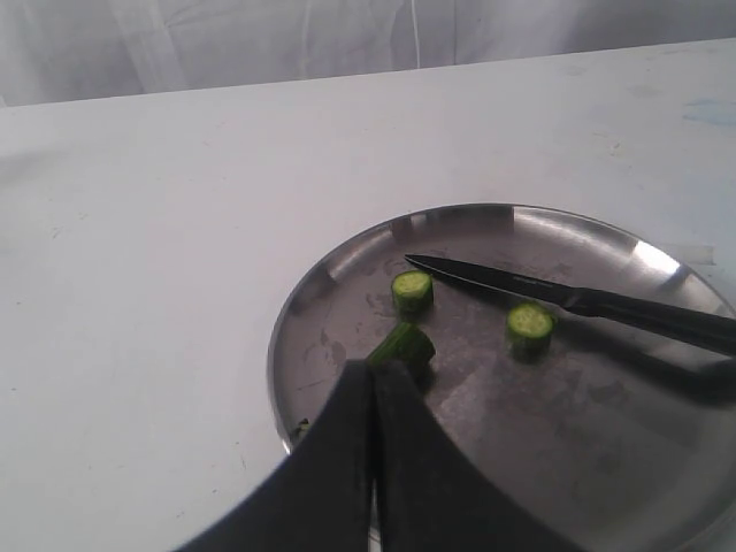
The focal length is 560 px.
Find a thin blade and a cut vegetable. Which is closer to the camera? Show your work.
Thin blade: pixel (466, 273), depth ≈ 37.5 cm
Cut vegetable: pixel (530, 322), depth ≈ 32.2 cm
Depths: 32.2 < 37.5
Closer to the camera: cut vegetable
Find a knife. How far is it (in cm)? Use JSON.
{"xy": [711, 332], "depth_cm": 28.8}
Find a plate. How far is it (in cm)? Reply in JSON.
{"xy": [610, 436], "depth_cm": 27.3}
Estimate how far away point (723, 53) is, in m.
0.664
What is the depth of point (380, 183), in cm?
49.2
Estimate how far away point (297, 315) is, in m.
0.356
